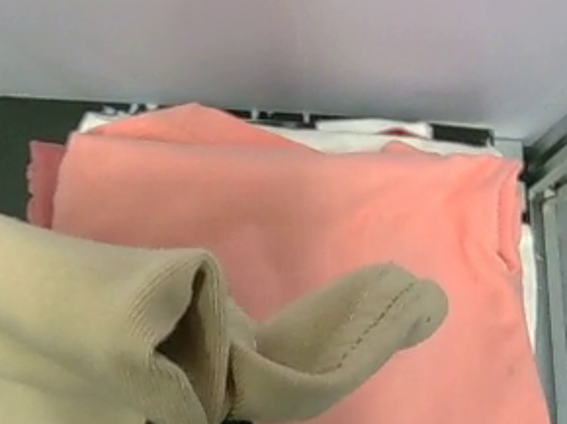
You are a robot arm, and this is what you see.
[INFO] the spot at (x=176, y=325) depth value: 5.0 inches
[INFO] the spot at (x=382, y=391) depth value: 14.1 inches
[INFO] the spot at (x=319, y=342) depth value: 5.7 inches
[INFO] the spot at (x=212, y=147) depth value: 15.3 inches
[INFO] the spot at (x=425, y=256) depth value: 15.5 inches
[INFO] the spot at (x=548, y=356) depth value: 21.1 inches
